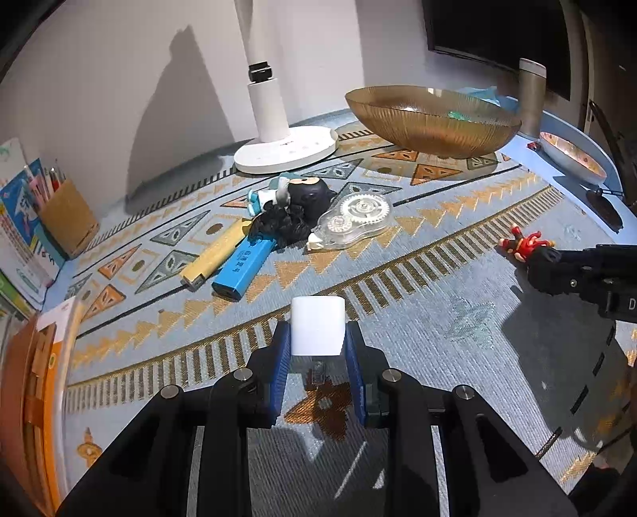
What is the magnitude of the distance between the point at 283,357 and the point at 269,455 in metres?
0.061

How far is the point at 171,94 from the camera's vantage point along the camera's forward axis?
0.281 meters

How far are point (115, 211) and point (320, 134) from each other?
40.5 centimetres

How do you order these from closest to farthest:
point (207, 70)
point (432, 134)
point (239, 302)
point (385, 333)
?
1. point (385, 333)
2. point (239, 302)
3. point (432, 134)
4. point (207, 70)

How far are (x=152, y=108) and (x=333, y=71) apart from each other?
0.333m

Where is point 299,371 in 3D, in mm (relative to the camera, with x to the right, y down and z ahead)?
(-9, 59, 128)

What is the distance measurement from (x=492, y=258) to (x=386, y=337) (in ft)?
0.364

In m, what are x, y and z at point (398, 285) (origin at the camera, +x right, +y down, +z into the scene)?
(0.055, 0.014, 0.156)

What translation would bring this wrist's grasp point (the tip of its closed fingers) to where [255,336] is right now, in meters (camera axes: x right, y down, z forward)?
(-0.037, 0.010, 0.016)

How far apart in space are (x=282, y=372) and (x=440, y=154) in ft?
0.969

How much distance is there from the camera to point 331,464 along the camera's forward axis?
0.090 m

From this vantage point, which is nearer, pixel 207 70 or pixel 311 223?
pixel 311 223

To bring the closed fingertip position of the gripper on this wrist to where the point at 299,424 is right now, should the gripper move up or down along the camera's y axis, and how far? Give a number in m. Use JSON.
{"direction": "down", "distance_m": 0.047}

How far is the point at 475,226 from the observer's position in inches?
7.19

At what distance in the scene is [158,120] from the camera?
302 mm

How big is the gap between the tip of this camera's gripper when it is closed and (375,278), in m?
0.059

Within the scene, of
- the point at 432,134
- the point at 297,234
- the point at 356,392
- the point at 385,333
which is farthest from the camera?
the point at 432,134

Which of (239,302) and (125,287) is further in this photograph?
(125,287)

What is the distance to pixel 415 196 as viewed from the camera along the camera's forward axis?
221 mm

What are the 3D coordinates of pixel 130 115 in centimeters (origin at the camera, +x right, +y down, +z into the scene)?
(-31.8, -25.8, 26.8)

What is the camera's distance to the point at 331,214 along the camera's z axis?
0.638 ft

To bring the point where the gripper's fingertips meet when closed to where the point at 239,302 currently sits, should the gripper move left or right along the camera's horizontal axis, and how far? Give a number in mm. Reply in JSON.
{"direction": "left", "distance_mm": 53}

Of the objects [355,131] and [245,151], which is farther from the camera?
[355,131]

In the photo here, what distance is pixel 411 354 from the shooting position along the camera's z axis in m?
0.123

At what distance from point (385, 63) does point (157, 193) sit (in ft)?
1.653

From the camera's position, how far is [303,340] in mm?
110

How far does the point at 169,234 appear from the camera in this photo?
246 mm
